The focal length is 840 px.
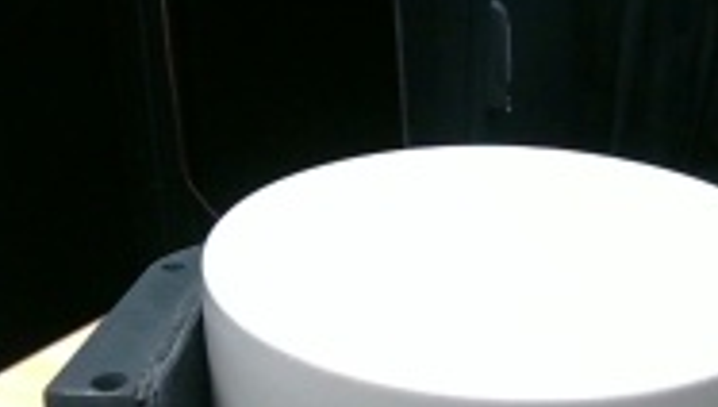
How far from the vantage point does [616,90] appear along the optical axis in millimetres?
1930

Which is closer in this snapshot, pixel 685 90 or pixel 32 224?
pixel 32 224

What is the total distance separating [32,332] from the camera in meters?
1.42

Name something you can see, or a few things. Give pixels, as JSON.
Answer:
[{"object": "white cylinder", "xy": [512, 359]}]

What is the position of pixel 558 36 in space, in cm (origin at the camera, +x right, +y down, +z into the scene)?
(41.6, -34.5, 172.7)

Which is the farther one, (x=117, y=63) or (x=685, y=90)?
(x=685, y=90)

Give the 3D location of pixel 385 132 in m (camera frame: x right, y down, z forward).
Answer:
(0.044, -0.111, 1.326)

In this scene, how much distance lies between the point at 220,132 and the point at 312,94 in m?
0.19

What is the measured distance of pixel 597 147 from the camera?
6.526ft

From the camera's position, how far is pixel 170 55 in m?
1.43

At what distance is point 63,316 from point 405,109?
0.69 m

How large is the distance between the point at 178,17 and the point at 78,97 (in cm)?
20.9

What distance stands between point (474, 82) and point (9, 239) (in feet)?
2.61

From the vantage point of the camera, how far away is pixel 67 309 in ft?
4.79

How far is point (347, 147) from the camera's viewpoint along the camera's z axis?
1.37 meters

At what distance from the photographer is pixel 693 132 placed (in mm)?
1893

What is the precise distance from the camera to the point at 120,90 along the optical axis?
146.6 centimetres

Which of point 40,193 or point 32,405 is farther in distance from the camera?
point 40,193
